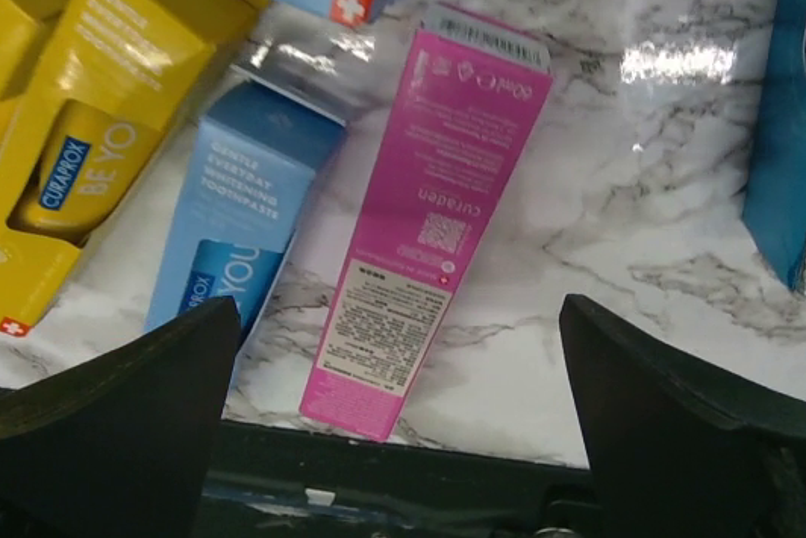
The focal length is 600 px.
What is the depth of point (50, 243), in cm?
20.2
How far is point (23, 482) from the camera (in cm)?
6.9
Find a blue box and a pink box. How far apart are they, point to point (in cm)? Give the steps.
Blue box: pixel (243, 206), depth ≈ 18.2 cm
Pink box: pixel (417, 214), depth ≈ 17.4 cm
Offset across the image ≈ 5.3 cm
Depth offset = 18.2 - 17.4 = 0.8 cm
Distance = sqrt(offset across the image^2 + depth offset^2) = sqrt(5.3^2 + 0.8^2) = 5.4 cm
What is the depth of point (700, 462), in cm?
7.6
